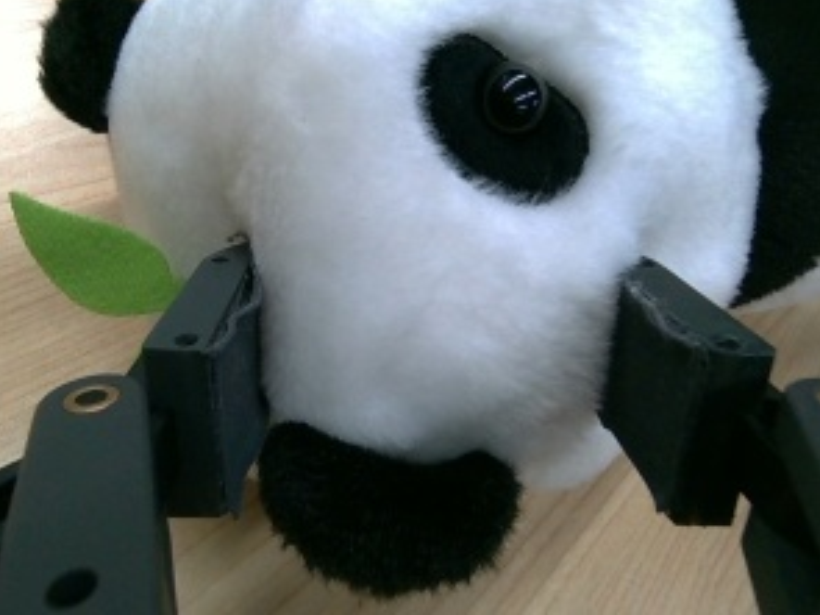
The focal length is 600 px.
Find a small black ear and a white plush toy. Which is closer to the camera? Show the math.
Small black ear: at (87, 23), depth ≈ 12.5 cm
White plush toy: at (465, 123), depth ≈ 9.1 cm
Compare the depths: 9.1 < 12.5
Closer: white plush toy
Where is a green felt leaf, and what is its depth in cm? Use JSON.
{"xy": [107, 268], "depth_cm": 13.5}
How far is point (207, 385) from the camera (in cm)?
7.1
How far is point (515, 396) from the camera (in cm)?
9.2
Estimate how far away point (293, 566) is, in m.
0.124
